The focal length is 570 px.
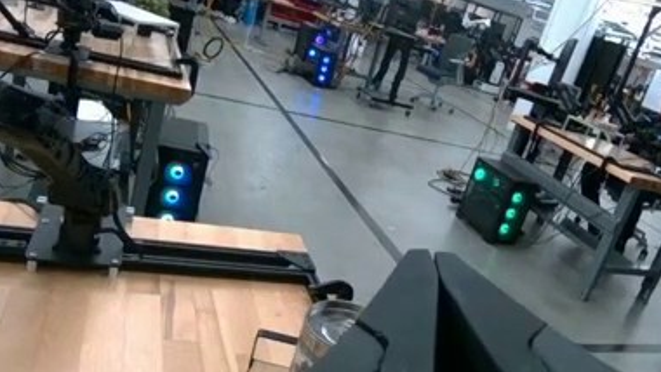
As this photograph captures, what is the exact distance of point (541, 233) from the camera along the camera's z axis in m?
4.18

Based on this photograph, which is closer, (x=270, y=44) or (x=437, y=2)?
(x=437, y=2)

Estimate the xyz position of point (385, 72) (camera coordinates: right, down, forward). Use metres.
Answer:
(0.586, -1.197, 5.933)

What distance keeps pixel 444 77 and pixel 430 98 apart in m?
0.30

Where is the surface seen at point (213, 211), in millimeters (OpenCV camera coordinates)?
(-609, 133, 3060)

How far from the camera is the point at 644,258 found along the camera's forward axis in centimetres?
378.1

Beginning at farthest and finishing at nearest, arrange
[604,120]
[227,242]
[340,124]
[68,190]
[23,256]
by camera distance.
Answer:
[340,124] → [604,120] → [227,242] → [23,256] → [68,190]

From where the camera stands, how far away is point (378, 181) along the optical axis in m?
4.25

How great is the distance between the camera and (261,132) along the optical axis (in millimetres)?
4504

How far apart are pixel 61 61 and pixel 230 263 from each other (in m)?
1.21

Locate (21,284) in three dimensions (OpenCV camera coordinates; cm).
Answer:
(-40.7, 13.0, 79.1)

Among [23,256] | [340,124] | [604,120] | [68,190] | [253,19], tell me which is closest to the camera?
[68,190]

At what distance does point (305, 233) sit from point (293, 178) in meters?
0.78

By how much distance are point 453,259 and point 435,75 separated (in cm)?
575.0

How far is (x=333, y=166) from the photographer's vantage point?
429.3 cm

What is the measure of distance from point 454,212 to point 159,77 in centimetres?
287.5

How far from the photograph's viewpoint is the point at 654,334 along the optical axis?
3.16 metres

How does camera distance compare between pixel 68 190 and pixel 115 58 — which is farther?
pixel 115 58

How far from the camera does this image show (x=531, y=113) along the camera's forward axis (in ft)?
10.68

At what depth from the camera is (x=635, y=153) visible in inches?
114.31

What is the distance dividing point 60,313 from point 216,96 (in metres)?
4.43

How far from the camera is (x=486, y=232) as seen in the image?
3.79 metres

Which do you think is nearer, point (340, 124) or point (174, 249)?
point (174, 249)
